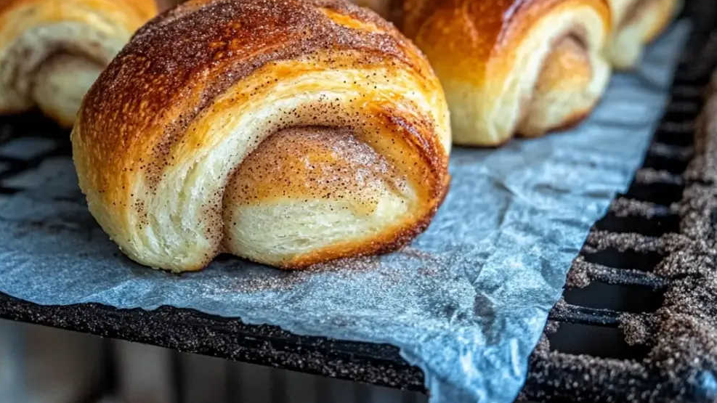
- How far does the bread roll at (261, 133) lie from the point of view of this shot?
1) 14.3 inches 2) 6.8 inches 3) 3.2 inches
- 1
